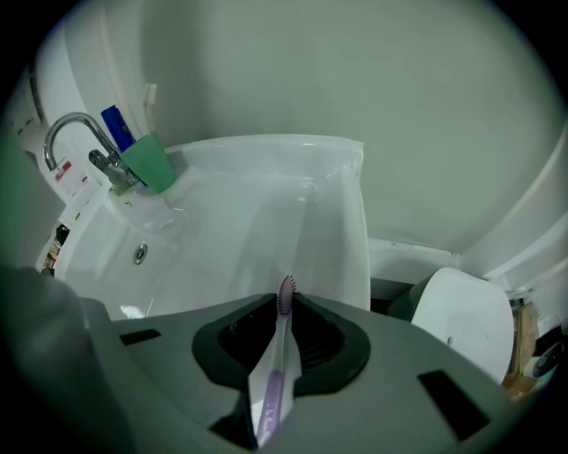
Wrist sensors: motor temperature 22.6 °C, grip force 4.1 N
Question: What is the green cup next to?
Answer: The green cup is next to the metal faucet at the sink.

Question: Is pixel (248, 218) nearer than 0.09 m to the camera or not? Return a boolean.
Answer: false

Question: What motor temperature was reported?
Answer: 22.6 °C

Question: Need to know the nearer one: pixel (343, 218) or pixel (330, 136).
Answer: pixel (343, 218)

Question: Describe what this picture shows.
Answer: A gripper holds a purple and white toothbrush in front of a white sink with a curved metal faucet, and a white-lidded bin stands off to the right.

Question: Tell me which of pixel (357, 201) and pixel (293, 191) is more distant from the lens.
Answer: pixel (293, 191)

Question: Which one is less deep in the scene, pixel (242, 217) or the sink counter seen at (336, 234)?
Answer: sink counter seen at (336, 234)

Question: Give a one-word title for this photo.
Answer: Bathroom

